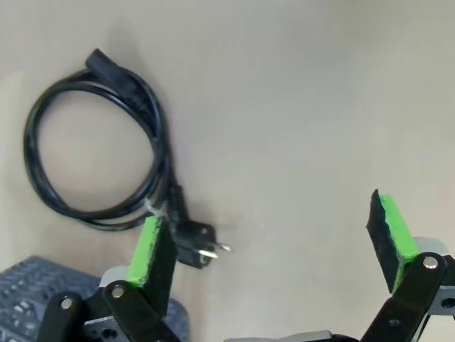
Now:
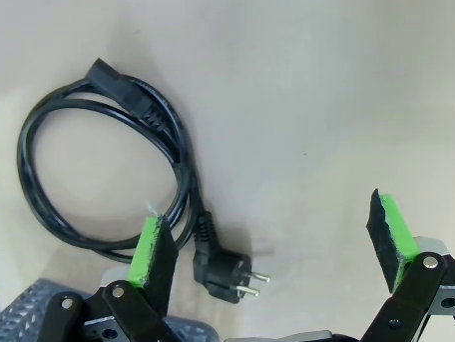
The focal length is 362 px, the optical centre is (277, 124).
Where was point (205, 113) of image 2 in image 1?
[179, 96]
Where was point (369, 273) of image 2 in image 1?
[325, 251]
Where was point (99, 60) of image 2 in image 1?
[97, 50]
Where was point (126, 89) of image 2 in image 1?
[116, 73]
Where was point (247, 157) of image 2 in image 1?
[213, 135]
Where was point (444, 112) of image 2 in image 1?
[385, 97]
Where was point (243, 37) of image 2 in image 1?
[212, 34]
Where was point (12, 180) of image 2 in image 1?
[16, 157]
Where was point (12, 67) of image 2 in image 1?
[26, 58]
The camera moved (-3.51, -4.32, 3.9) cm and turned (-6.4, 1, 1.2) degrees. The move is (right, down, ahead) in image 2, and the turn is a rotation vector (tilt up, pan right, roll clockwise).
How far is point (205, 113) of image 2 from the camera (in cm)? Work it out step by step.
In image 1: (179, 96)
Lens distortion: small
Without the rotation = (179, 96) rotated by (6.4, -1, -1.2) degrees = (170, 57)
Shift in y = 57 − 113 = -56 px
Pixels from centre = 57 − 124 = -67 px
Depth = (focal length × move down − pixels from centre × move ahead) ÷ shift = (362 × (-4.32) − (-67) × 3.9) ÷ (-56) = (-1563.84 − (-261.3)) ÷ (-56) = -1302.54 ÷ (-56) = 23.3 cm
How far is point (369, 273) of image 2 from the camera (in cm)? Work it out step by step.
In image 1: (325, 251)
Lens distortion: too large to triangulate
Depth ≈ 25.8 cm
